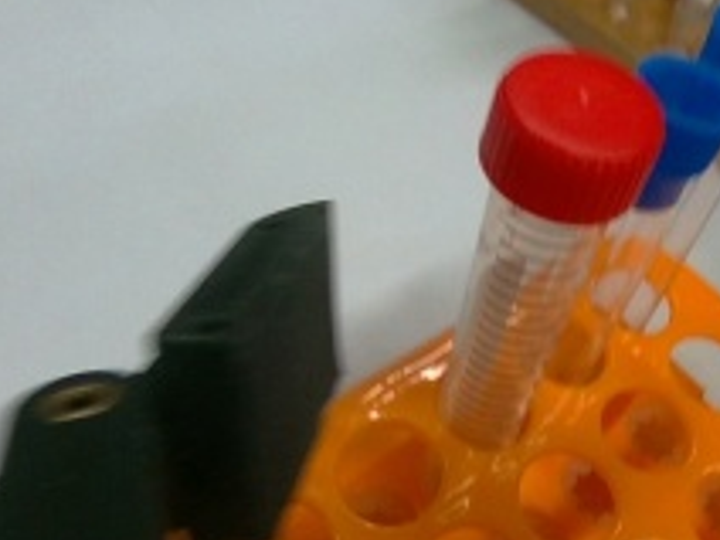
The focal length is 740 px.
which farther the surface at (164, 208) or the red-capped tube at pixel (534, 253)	the surface at (164, 208)
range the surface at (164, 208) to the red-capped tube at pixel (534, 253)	15.7 cm
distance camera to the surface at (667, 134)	9.2 cm
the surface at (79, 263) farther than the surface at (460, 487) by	8.5 cm
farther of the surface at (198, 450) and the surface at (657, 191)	the surface at (657, 191)
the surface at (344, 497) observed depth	12.7 cm
